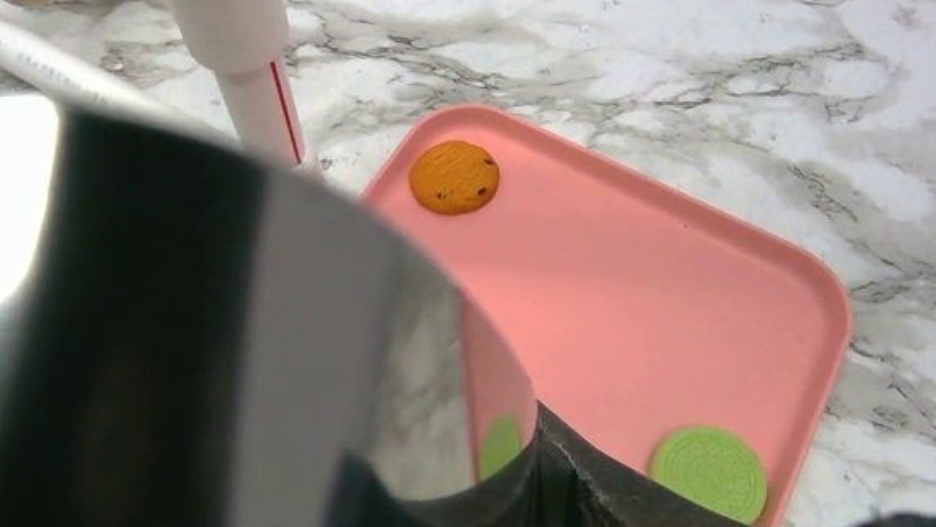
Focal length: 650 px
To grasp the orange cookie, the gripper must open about 44 mm.
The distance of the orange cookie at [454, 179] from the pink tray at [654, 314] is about 114 mm.
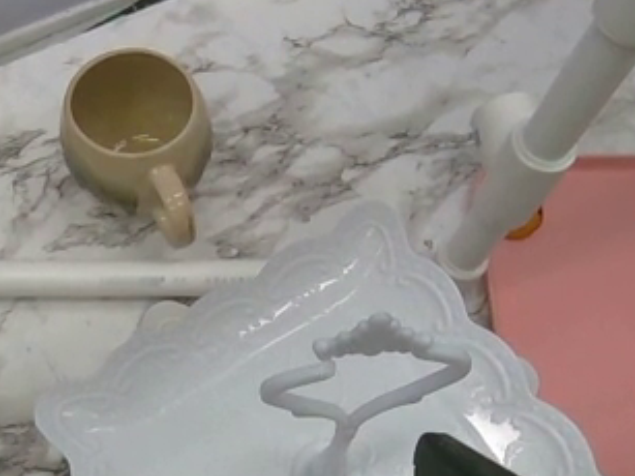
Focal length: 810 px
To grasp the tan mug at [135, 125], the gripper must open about 98 mm.
